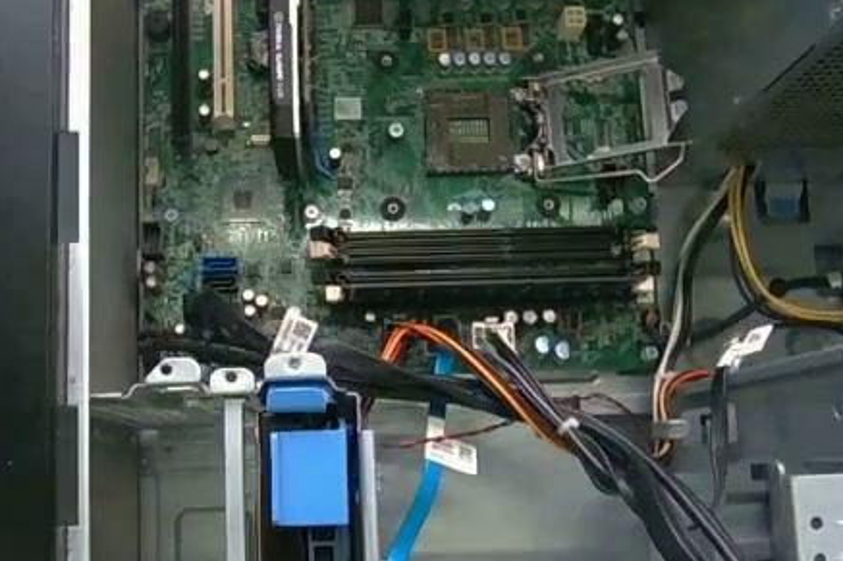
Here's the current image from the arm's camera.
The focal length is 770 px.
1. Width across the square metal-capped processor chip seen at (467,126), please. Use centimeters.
4.2
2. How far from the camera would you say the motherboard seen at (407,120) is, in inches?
14.8
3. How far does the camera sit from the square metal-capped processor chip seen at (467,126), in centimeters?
37.5
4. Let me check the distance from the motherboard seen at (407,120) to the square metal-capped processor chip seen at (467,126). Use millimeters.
30
